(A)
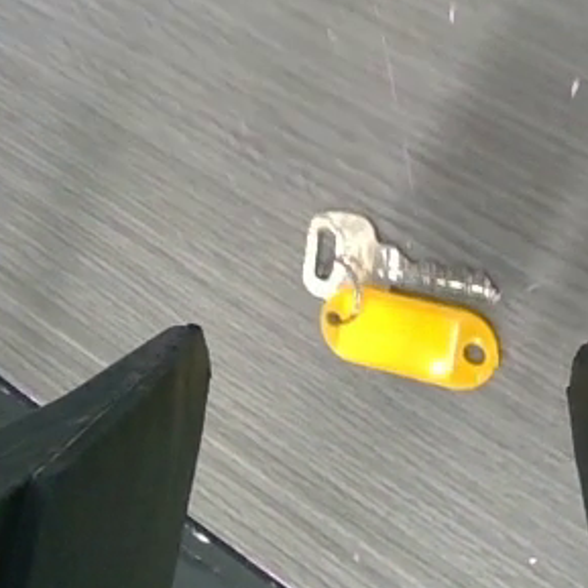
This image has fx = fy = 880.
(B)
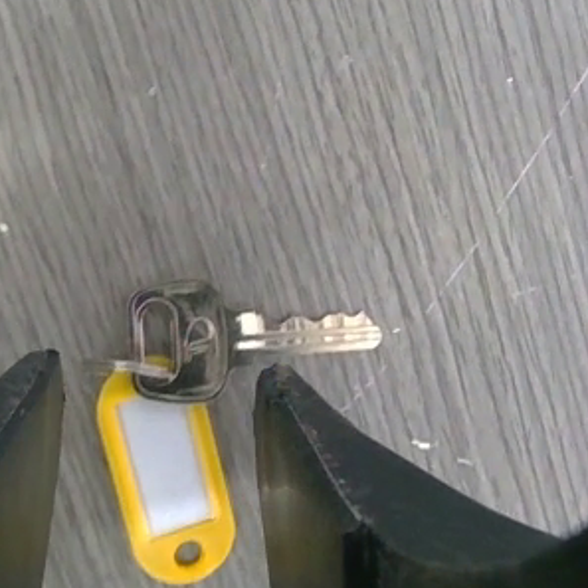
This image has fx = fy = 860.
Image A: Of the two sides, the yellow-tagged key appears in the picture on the right.
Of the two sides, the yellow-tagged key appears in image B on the left.
